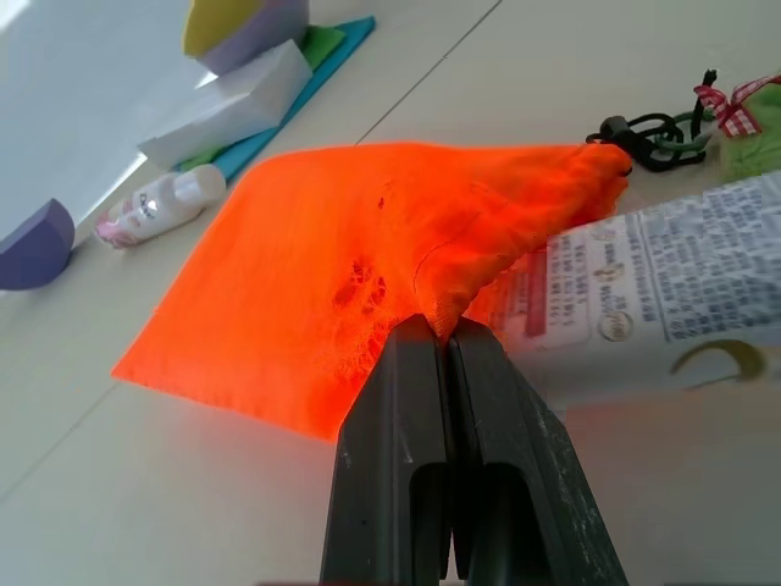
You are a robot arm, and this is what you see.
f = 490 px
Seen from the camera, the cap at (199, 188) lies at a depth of 36 centimeters.
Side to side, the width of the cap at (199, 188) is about 3 centimeters.
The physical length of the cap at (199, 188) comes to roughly 4 centimeters.
